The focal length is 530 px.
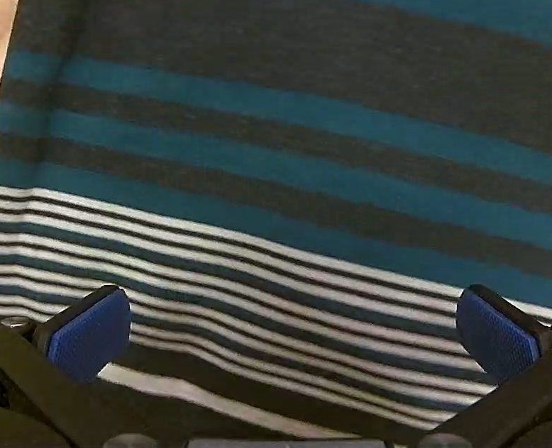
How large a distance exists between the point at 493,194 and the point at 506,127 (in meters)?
0.026

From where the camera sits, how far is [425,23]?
7.27 inches

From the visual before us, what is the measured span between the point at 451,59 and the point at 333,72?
4.6 cm

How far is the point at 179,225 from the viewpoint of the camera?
0.707 feet

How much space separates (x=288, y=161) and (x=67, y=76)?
4.12 inches

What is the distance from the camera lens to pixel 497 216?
19.2 centimetres

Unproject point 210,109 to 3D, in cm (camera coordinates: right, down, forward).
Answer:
(-2.6, -4.5, 20.5)

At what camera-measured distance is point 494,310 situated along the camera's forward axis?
11.2 centimetres

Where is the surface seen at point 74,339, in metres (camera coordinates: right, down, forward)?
(-0.042, 0.024, 0.103)

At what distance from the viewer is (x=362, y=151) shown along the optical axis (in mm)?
197

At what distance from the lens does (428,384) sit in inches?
8.17

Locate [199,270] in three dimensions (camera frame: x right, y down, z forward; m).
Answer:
(-0.031, 0.019, 0.217)

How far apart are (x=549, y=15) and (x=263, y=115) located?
0.121m

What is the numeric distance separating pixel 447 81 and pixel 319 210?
7.0 cm

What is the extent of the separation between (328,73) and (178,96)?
6.1 cm

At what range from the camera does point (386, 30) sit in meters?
0.188

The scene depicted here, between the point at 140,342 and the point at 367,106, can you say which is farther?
the point at 140,342

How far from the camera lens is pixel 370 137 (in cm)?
19.6

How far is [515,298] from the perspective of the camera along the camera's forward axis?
0.196m
